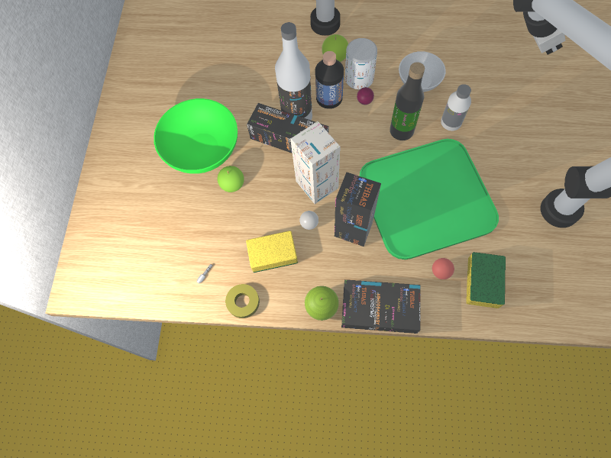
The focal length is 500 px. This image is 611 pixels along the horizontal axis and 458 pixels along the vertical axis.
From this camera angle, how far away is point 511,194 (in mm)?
1168

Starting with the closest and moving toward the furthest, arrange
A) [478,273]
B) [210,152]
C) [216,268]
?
[478,273], [216,268], [210,152]

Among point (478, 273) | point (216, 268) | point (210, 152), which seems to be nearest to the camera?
point (478, 273)

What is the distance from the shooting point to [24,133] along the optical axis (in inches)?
39.78

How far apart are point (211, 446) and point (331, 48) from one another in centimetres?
133.0

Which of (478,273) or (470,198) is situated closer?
(478,273)

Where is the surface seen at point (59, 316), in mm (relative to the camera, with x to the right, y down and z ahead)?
(-552, 196, 1133)

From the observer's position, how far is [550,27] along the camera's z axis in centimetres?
106.8

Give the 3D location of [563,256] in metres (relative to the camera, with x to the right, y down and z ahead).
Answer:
(0.567, 0.060, 1.109)

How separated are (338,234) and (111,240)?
0.526 m

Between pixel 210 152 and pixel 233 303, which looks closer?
pixel 233 303

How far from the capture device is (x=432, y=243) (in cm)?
112.9

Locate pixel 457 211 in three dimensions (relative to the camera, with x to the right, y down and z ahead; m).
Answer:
(0.347, -0.041, 1.155)

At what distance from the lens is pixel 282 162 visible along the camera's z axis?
1.224m

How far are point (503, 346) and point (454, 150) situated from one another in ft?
2.975

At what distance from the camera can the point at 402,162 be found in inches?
47.48

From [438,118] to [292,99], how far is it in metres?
0.376

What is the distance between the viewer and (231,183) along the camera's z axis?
115.4 centimetres

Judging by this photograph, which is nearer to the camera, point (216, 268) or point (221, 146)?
point (216, 268)

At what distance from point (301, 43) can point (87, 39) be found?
537 mm

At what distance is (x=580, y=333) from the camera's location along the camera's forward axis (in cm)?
104.7

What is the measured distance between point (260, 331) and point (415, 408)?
0.603 metres

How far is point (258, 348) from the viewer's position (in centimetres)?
182.4
